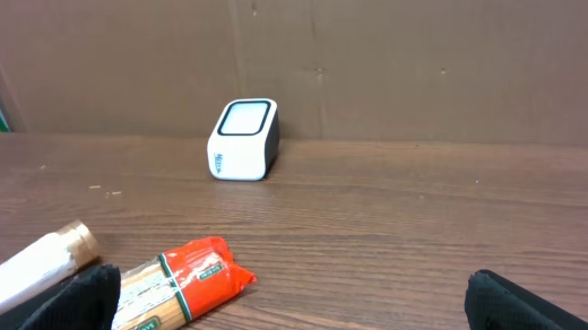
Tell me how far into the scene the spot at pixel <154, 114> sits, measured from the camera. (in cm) ~77 centimeters
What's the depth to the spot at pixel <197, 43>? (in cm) ~66 centimeters
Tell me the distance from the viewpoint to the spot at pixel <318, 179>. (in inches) ~21 inches
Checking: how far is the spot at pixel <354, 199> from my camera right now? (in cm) ~47 centimeters
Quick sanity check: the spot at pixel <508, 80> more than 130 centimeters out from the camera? No
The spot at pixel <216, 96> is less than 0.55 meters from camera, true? No
